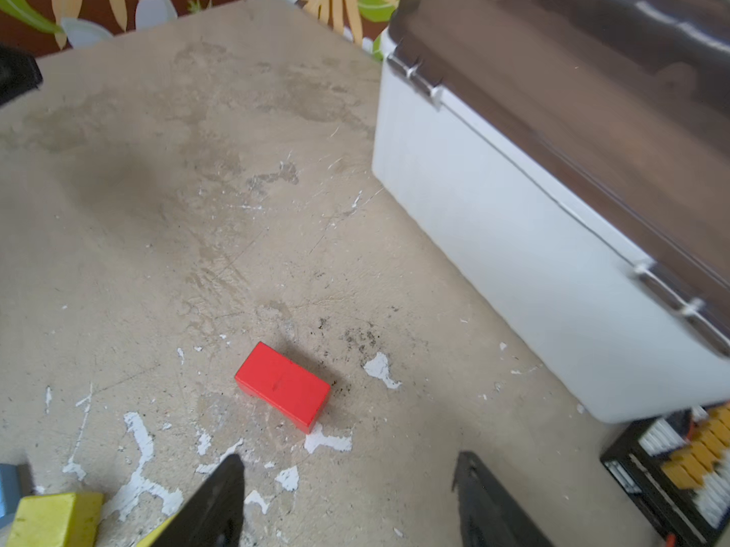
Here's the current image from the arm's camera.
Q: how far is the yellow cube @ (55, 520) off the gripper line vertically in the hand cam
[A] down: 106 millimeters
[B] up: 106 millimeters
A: [A]
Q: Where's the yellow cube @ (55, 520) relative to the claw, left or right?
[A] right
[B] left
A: [B]
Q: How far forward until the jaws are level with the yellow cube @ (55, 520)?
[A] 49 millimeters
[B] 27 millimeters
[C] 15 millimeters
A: [A]
